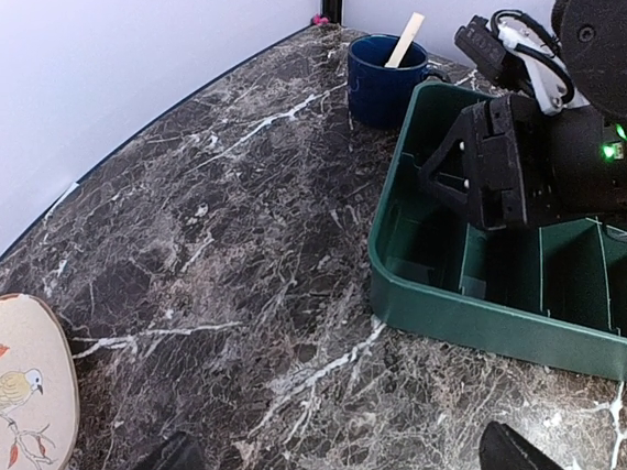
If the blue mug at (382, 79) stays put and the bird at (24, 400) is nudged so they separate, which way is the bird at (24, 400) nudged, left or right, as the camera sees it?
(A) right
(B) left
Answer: (B) left
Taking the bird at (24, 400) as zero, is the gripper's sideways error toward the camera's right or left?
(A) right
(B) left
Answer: (A) right
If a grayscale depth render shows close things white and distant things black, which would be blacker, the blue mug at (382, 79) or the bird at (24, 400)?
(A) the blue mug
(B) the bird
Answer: (A) the blue mug
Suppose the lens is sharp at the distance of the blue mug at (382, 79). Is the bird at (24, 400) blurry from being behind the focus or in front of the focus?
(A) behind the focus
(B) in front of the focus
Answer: (B) in front of the focus
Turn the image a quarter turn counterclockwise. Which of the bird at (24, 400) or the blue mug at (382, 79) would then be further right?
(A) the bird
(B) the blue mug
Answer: (A) the bird
